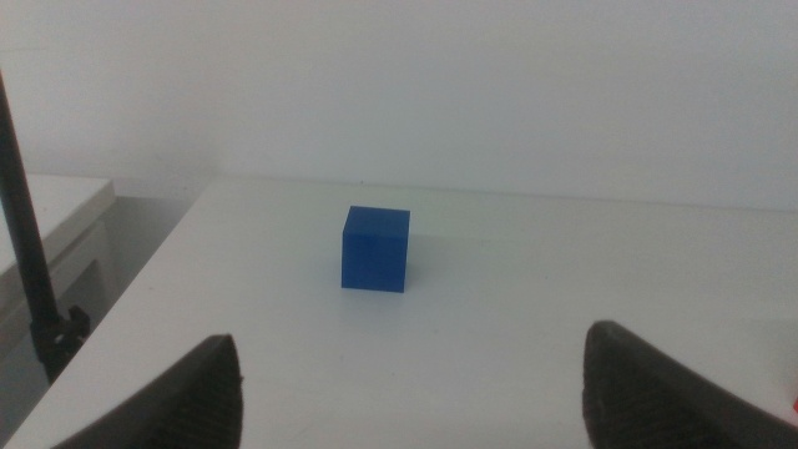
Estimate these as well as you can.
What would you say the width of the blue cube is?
About 5.1 centimetres across.
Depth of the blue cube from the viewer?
That's 44.1 centimetres.
